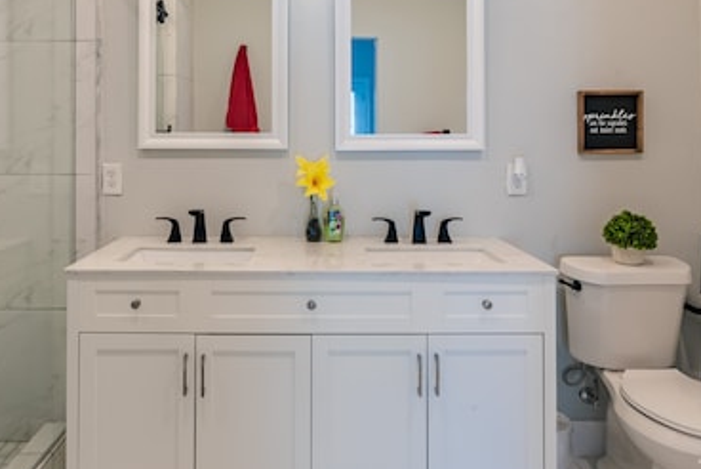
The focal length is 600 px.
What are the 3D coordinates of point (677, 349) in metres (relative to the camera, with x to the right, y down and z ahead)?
(1.16, 0.41, 2.27)

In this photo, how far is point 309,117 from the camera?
86.5 inches

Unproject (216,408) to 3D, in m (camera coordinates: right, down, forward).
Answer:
(-0.39, 0.49, 1.72)

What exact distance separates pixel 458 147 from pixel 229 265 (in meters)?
0.97

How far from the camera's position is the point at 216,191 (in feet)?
7.20

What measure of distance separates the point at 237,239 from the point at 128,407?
717 mm

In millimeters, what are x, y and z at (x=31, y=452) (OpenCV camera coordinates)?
(-1058, 719, 1960)

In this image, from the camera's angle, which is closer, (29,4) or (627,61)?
(29,4)

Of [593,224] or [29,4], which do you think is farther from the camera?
[593,224]

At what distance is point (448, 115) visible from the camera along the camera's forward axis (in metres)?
2.21

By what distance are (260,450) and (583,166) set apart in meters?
1.53

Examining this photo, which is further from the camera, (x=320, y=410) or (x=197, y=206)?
(x=197, y=206)

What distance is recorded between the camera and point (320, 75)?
2.18 metres

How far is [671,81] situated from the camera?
228cm

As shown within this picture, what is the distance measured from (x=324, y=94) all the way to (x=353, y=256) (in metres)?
0.65

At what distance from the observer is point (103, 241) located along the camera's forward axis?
2.18 metres

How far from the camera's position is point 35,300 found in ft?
6.71

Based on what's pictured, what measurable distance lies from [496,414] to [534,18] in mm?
1417

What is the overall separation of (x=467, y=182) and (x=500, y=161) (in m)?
0.14

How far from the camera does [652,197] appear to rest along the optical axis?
7.59ft

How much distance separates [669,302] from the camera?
205cm
